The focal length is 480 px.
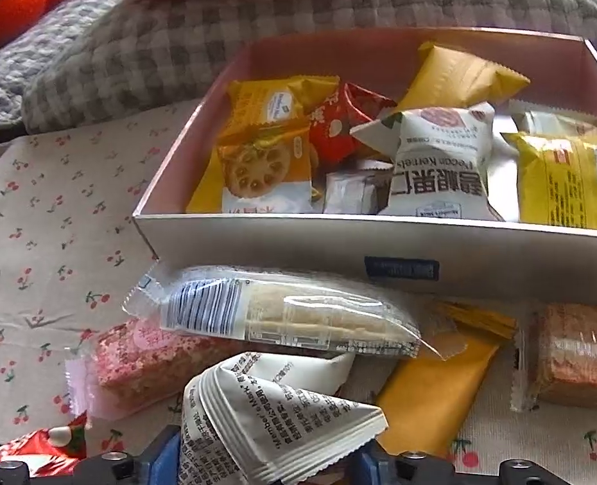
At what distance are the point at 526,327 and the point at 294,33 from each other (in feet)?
0.92

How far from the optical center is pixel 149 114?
1.279ft

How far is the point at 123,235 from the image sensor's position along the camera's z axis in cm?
29.3

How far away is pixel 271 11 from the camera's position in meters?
0.36

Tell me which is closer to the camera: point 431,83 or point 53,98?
point 431,83

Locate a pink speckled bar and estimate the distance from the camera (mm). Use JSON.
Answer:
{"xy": [148, 363], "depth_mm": 193}

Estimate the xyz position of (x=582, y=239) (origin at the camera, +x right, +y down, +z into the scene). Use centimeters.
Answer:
(11.0, -0.5, 16.4)

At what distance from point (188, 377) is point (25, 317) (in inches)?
5.64

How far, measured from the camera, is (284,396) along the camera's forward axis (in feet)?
0.38

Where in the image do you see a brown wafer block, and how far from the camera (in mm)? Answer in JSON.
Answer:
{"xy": [581, 357], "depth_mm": 155}

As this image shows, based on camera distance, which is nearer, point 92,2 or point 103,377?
point 103,377

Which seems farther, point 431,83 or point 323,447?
point 431,83

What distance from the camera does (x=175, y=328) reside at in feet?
0.56

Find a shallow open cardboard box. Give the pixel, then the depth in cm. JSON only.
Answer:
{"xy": [405, 248], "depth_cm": 19.3}

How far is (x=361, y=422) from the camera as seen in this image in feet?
0.37

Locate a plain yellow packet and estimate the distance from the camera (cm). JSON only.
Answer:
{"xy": [437, 396], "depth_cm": 16.6}

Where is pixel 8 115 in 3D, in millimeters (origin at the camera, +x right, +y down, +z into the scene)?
(-307, -149, 439)

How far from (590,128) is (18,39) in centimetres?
68.7

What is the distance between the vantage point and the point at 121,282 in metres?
0.27

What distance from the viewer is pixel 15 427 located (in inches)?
8.29

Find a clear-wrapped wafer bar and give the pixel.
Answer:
[296, 318]

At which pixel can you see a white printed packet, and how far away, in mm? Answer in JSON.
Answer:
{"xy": [264, 421], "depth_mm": 114}

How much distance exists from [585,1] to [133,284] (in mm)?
400
